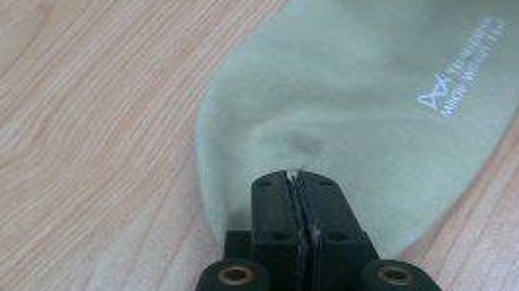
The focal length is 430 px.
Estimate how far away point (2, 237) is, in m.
0.124
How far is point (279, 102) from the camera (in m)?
0.115
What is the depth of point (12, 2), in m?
0.170
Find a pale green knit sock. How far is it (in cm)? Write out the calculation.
Location: (365, 94)
Opposite edges: (201, 108), (516, 108)
Apparent span = 516 - 201 = 315 px
Actual span ≈ 9.1 cm
Depth = focal length · actual span / apparent span = 430 · 9.1 / 315 = 12.4 cm
